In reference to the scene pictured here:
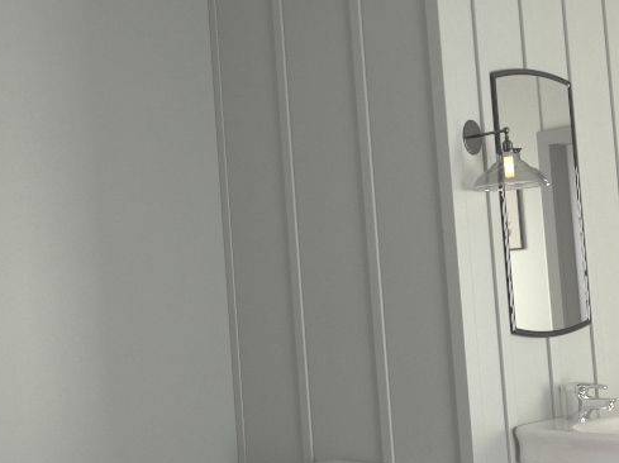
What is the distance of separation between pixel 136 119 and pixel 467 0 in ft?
4.26

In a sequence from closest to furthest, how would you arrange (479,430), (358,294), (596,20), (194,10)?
(479,430) < (358,294) < (596,20) < (194,10)

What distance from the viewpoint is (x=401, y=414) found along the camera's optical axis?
142 inches

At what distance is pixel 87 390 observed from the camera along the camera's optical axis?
3863 mm

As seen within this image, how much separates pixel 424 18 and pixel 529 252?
822mm

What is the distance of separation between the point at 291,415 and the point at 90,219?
1.00m

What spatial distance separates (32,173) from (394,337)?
1.34 m

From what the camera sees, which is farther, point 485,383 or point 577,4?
point 577,4

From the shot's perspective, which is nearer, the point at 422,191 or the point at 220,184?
the point at 422,191

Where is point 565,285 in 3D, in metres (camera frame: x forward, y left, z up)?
(3.73, -0.85, -0.18)

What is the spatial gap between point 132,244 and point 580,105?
1.66 m

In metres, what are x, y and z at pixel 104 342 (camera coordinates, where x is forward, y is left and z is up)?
(3.92, 0.72, -0.39)

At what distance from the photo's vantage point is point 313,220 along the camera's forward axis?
392 centimetres

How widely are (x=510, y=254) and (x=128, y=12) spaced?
1.67 metres

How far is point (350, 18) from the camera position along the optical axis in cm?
374

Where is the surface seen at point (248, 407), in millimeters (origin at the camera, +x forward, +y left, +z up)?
(4215, 230, -664)

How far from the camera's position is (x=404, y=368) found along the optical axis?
360 centimetres

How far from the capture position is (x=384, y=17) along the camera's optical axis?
3637 mm

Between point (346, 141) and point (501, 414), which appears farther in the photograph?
point (346, 141)

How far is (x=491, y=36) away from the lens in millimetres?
3617

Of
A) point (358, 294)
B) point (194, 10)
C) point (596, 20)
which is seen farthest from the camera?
point (194, 10)

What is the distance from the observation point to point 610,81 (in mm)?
4026

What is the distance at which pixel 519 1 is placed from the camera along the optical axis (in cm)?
372
